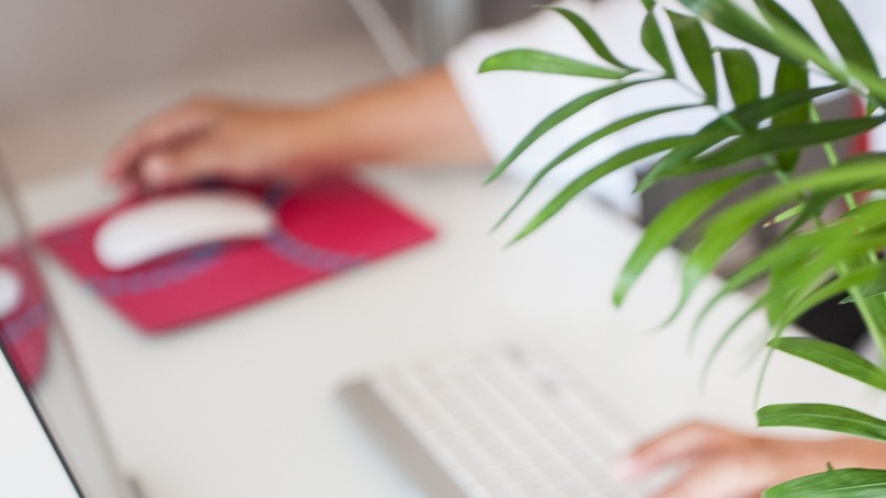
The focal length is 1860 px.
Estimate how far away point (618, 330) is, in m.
1.088
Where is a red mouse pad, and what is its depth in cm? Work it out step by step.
Position in the image: (248, 267)
Opposite edges: (90, 286), (419, 219)
Span in pixels = sqrt((419 - 90)^2 + (286 - 219)^2) = 336 px
Actual span ≈ 20.6 cm
Distance from the camera = focal length * actual span / span in pixels = 1860 * 20.6 / 336 = 114.0 cm
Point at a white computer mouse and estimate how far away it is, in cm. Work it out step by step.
Position in the image: (179, 225)
Opposite edges: (94, 241), (273, 210)
Span in pixels = sqrt((273 - 94)^2 + (241 - 210)^2) = 182 px
Actual span ≈ 11.1 cm
Distance from the camera = focal length * actual span / span in pixels = 1860 * 11.1 / 182 = 113.4 cm
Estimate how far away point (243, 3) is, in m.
1.574
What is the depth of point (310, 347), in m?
1.071
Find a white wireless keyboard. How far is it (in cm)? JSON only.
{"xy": [544, 497], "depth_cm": 94.4}
